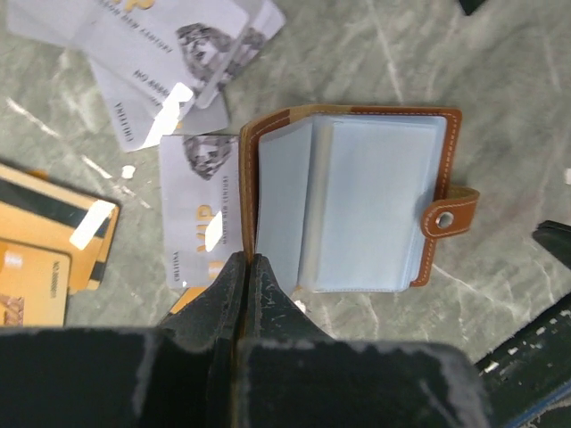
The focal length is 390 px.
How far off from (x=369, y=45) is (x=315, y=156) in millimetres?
58

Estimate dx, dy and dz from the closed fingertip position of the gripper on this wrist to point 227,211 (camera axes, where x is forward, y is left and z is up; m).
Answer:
(0.056, 0.018, 0.020)

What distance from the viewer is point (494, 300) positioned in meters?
0.252

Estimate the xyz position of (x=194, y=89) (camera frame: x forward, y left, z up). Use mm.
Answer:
(174, 41, 57)

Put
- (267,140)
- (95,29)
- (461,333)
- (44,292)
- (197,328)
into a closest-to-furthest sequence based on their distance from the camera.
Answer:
1. (197,328)
2. (267,140)
3. (95,29)
4. (44,292)
5. (461,333)

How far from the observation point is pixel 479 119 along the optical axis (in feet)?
0.672

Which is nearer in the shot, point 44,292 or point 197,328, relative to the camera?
point 197,328

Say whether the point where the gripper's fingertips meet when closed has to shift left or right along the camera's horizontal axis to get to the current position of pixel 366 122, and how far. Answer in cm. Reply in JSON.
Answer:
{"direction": "right", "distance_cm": 5.1}

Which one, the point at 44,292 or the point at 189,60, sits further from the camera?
the point at 44,292

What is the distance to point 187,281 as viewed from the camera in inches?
8.48

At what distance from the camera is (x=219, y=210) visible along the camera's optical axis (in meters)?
0.203

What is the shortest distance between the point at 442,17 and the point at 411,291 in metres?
0.152

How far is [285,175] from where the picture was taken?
16.4 centimetres

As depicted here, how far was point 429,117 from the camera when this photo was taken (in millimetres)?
191

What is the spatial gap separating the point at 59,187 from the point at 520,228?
0.847 feet

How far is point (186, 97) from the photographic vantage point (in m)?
0.175

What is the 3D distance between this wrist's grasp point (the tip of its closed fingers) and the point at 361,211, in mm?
75

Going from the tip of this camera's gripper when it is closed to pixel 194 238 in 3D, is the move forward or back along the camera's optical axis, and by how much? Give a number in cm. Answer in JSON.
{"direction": "forward", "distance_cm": 5.8}

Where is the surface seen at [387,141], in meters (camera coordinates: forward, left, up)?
(0.188, -0.049, 0.035)

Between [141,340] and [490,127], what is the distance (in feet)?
0.721

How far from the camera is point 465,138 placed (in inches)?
8.18

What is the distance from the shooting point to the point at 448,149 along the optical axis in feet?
0.658

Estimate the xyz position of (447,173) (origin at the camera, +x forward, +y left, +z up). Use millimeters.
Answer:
(204, -84, 21)

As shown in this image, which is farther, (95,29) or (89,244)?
(89,244)

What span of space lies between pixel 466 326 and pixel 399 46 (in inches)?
7.19

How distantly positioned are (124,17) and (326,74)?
93 mm

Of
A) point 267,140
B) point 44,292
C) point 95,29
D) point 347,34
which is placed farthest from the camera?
point 44,292
